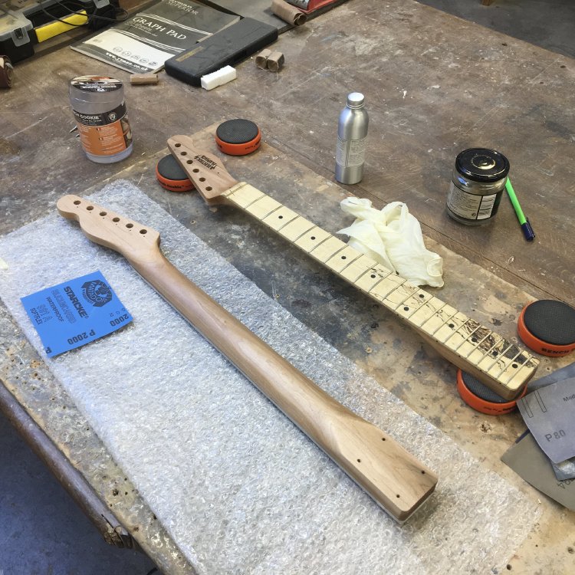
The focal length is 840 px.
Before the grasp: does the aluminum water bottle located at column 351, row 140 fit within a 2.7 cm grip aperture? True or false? false
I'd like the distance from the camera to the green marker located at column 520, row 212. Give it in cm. The camera is 124.1 cm from the green marker located at column 520, row 212.
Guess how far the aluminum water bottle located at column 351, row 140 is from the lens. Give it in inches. 49.1 in from the camera.
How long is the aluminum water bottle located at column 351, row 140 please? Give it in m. Probably 0.136 m.
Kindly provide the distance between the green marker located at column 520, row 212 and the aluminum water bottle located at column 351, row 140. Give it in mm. approx 271 mm
